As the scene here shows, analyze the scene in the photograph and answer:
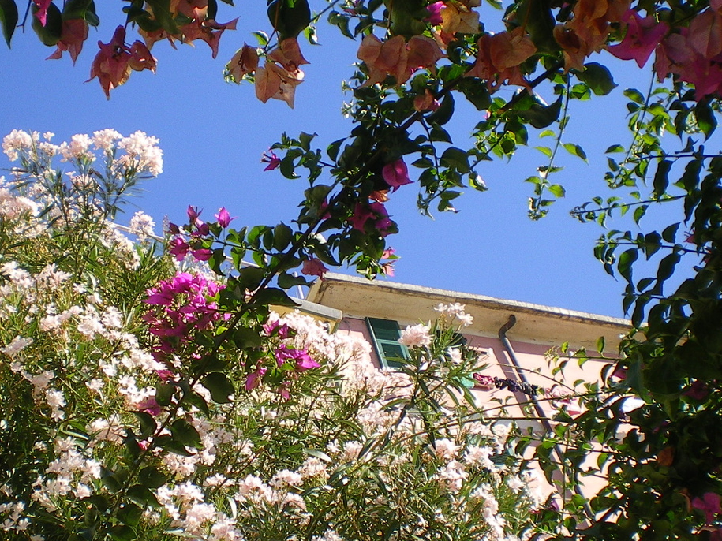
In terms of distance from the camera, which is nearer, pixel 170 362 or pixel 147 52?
pixel 147 52

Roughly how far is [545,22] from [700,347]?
67 cm

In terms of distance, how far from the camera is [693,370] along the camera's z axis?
1381 millimetres

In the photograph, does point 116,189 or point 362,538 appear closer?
point 362,538

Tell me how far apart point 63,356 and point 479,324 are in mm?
8114

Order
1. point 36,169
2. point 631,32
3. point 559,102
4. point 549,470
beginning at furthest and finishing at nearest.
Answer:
1. point 36,169
2. point 549,470
3. point 559,102
4. point 631,32

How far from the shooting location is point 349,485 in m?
3.27

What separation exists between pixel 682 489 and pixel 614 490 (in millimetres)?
674

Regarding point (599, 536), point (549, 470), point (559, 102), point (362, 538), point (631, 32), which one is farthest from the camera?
point (362, 538)

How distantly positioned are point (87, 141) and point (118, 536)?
328 centimetres

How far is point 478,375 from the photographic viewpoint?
4080 mm

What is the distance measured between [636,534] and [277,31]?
71.0 inches

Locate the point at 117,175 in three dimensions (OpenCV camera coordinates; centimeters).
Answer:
(-147, -57, 413)

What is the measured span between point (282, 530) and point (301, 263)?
206cm

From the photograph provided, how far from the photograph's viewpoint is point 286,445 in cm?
350

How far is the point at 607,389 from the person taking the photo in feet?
7.72

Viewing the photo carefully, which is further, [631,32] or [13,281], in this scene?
[13,281]

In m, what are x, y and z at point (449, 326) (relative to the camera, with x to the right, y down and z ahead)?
(0.50, 0.33, 4.18)

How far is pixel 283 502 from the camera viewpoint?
328 centimetres

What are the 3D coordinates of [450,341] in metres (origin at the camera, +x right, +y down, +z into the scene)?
(0.47, 0.40, 3.93)

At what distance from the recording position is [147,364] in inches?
125

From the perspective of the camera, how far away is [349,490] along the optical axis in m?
3.34

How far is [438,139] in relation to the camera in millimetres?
1588
